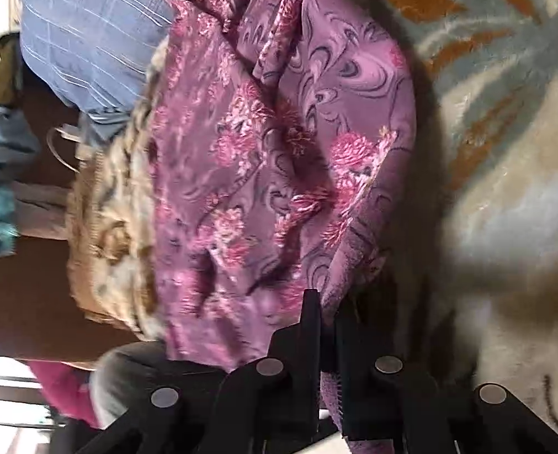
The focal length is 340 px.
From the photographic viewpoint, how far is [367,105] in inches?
5.31

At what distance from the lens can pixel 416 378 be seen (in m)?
0.072

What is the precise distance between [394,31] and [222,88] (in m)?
0.154

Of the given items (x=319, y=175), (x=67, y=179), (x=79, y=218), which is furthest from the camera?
(x=67, y=179)

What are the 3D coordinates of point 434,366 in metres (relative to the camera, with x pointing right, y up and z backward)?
(0.066, -0.062, -0.128)

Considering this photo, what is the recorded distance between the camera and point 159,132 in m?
0.420

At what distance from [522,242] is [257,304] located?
15.9 cm

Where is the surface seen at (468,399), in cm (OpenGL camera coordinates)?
(4.4, -4.3, -6.5)

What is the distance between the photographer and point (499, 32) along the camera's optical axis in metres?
0.089

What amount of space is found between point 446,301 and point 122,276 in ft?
2.052

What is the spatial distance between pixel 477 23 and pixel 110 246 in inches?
28.01

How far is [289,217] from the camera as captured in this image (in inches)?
6.44

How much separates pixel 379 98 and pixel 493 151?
5.2 centimetres

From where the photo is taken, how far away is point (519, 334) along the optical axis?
0.095m

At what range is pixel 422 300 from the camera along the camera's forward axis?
5.18 inches

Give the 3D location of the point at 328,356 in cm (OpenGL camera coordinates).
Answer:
(1.5, -4.2, -10.3)

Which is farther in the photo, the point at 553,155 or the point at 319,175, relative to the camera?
the point at 319,175

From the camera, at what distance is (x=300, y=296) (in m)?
0.193

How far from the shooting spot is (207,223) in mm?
224

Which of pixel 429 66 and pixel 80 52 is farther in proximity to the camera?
pixel 80 52

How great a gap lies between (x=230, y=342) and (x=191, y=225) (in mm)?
102

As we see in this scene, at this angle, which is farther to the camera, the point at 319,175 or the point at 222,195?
the point at 222,195

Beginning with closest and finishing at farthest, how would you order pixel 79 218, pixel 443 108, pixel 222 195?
pixel 443 108 < pixel 222 195 < pixel 79 218
